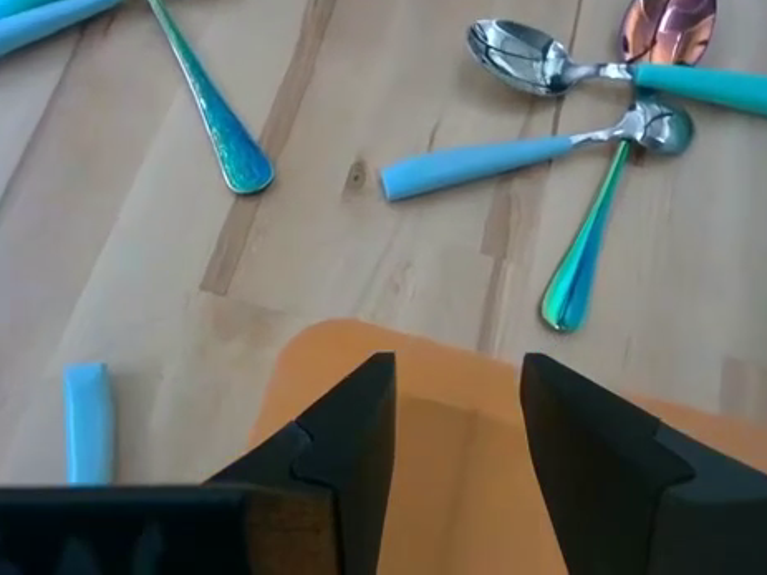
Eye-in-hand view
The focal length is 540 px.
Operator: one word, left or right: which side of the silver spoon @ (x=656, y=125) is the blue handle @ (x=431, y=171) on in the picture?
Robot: left
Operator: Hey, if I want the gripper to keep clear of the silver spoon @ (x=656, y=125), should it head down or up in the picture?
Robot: down
